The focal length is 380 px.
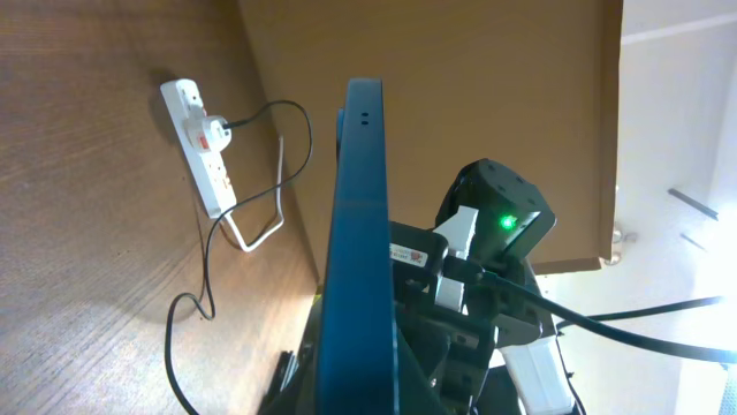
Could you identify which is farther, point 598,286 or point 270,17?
point 598,286

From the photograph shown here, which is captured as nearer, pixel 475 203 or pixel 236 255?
pixel 475 203

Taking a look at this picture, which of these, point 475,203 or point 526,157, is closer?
point 475,203

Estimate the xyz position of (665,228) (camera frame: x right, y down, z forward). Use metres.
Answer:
(2.064, 0.143, 2.582)

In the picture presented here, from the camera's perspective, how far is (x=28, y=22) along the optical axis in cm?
33.6

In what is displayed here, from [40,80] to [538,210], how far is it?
0.444 metres

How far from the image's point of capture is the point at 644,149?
2397mm

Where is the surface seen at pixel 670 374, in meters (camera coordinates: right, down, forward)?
(2.428, 1.334, 2.979)

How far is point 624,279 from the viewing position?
108.95 inches

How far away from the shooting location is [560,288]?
2.850 meters

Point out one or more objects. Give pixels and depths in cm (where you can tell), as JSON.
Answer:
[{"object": "thick white cord", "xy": [264, 236]}, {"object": "white socket", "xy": [197, 145], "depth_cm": 52.2}]

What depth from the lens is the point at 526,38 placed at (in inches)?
30.94

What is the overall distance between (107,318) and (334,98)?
0.655 metres

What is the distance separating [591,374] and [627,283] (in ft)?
2.894

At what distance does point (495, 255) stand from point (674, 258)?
3174 millimetres

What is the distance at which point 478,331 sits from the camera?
0.766 feet

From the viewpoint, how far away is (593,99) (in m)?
0.816

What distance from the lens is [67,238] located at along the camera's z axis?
1.111 ft
